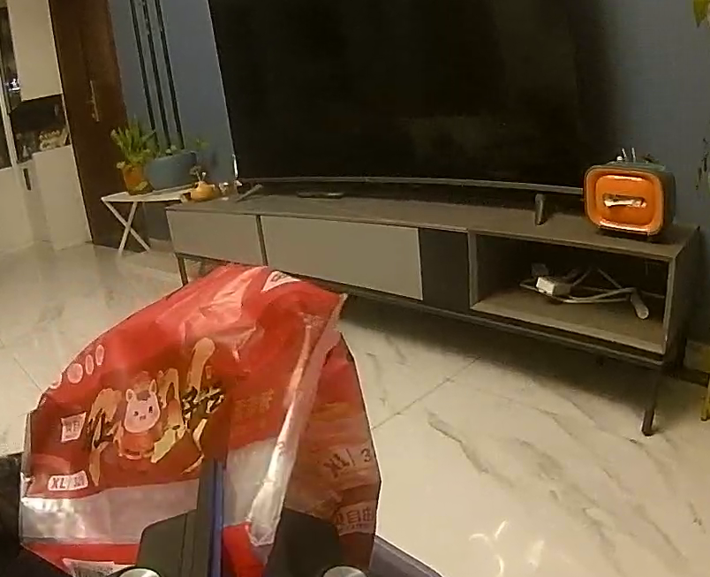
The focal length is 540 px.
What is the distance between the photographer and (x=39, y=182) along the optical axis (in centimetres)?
378.3

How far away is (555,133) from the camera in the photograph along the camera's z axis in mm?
1241

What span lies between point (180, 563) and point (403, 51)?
5.197ft

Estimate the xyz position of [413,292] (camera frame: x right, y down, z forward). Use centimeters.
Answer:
(15.2, 0.7, 140.5)

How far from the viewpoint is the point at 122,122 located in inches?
129.21

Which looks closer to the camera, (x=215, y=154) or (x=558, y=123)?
(x=558, y=123)

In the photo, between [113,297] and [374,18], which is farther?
[113,297]

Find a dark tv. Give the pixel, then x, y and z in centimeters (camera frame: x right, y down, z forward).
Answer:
[395, 41], at (14.4, -71.5, 147.7)

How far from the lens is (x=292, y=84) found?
1813 mm

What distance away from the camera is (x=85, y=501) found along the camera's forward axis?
140mm

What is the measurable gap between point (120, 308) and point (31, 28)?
3014 mm

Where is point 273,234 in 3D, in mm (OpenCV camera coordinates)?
(-260, -175, 1748)

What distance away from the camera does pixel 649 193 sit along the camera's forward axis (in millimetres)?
967

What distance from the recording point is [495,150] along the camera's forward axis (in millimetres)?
1377

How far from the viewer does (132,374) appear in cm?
14.8

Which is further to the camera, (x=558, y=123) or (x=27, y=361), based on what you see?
(x=27, y=361)

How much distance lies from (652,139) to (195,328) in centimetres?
137.4

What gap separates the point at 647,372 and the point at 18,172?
15.658 feet

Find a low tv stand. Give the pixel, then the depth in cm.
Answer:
(425, 253), 134.1 cm
